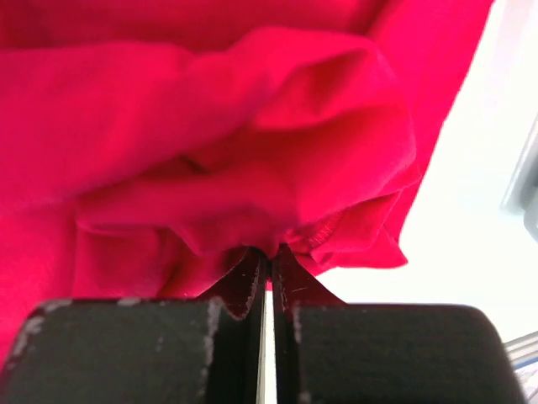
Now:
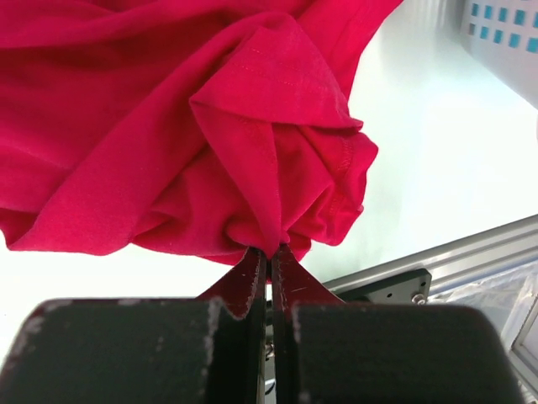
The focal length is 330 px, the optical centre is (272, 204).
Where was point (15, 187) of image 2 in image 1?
out of view
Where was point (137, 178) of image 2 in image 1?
out of view
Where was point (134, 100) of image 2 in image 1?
hidden
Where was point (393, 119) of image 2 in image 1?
[438, 278]
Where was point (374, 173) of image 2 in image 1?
hidden
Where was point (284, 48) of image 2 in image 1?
hidden
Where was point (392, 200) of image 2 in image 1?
hidden
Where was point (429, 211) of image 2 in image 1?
hidden
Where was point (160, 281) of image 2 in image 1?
out of view
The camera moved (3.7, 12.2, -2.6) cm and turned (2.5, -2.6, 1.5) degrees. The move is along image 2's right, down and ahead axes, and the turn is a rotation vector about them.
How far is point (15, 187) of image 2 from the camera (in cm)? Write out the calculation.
Same point in image 1: out of view, so can't triangulate
Depth by eye ≈ 15.7 cm
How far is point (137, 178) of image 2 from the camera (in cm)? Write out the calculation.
Same point in image 1: out of view, so can't triangulate
Depth by eye ≈ 15.2 cm
